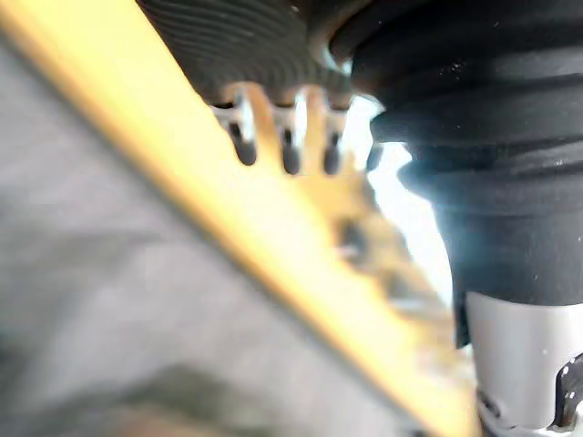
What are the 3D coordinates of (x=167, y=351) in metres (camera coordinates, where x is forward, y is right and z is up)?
(0.491, -0.235, -0.223)

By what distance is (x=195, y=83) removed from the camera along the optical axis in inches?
4.10

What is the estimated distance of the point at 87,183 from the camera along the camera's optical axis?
463 mm

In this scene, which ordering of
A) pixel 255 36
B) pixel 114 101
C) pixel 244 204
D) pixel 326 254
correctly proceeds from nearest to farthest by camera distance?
pixel 255 36 < pixel 114 101 < pixel 244 204 < pixel 326 254

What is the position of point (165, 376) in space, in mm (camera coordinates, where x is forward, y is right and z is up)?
(482, -234, -261)

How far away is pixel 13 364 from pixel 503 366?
531mm

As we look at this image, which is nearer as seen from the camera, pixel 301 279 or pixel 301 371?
pixel 301 279

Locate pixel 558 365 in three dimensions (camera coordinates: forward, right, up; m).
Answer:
(0.070, 0.067, -0.036)

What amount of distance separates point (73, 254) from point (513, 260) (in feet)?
1.779

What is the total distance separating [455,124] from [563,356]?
0.215ft

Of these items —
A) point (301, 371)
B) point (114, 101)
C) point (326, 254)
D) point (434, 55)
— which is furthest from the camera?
point (301, 371)

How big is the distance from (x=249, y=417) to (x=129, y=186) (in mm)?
523

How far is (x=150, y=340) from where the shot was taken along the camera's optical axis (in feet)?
1.565

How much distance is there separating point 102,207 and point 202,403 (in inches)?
15.75

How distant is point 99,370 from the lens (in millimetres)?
418

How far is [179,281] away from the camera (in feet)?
1.754

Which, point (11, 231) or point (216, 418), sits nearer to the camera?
point (11, 231)

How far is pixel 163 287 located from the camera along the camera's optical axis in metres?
0.511

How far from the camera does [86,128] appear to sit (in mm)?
479

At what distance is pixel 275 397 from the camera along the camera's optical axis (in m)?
0.635

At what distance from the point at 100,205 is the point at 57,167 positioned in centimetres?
8.1

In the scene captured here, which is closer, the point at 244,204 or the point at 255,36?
the point at 255,36

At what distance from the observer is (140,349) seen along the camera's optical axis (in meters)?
0.464
